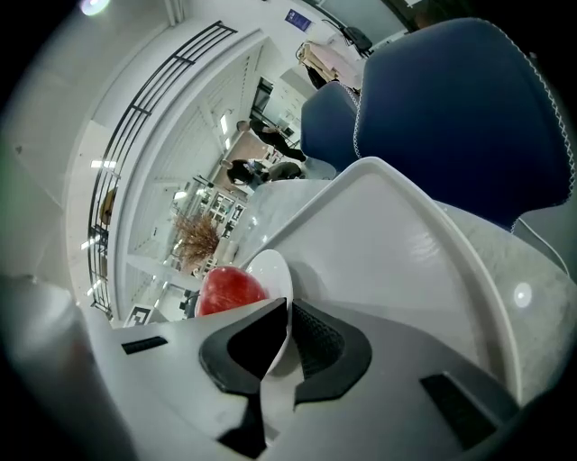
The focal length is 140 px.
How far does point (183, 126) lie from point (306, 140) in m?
3.275

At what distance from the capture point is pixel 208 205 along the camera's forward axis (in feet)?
7.258

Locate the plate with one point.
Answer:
[273, 271]

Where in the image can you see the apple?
(230, 291)

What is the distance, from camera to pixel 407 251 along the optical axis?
0.076 meters

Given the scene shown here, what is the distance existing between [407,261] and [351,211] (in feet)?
0.242

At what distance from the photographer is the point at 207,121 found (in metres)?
2.688

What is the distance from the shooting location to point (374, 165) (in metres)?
0.113

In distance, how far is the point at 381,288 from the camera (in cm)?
8.2

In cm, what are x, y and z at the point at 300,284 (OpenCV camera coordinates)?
(1.2, 5.7, 14.4)

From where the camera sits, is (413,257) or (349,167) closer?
(413,257)

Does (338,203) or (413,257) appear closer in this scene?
(413,257)

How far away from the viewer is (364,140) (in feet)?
0.901

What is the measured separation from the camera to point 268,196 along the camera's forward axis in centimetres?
51.2

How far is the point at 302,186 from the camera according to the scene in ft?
0.988

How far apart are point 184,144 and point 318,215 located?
4.093 meters

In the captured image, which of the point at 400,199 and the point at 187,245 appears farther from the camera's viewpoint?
the point at 187,245

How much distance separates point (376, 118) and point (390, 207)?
27.8 centimetres

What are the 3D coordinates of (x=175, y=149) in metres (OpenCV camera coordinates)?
(-2.586, -1.915, 2.250)
